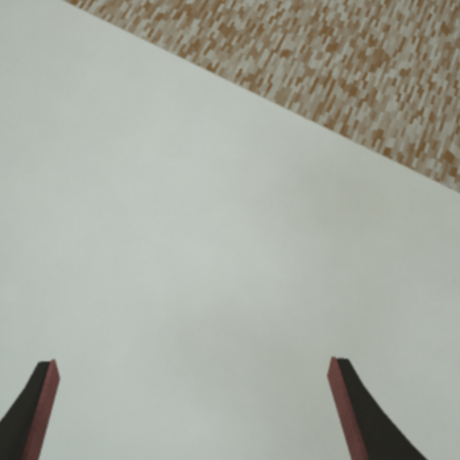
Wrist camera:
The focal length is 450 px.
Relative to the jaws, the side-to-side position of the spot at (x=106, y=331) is 4.9 cm to the left.
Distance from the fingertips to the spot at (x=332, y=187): 22.4 cm.
